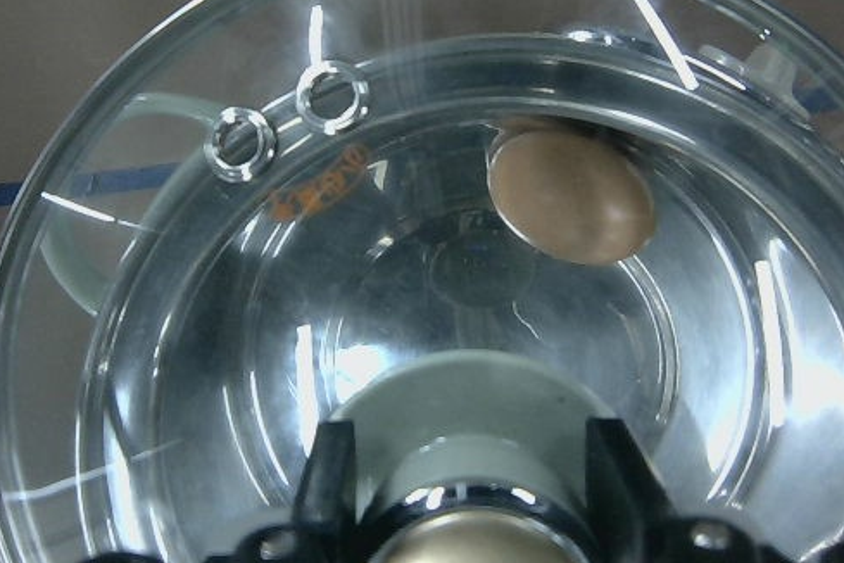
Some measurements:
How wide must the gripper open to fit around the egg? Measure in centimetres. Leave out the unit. 4.2
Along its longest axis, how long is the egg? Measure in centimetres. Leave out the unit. 5.9
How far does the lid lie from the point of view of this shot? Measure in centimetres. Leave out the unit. 22.6
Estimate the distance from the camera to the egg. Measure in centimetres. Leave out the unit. 26.0
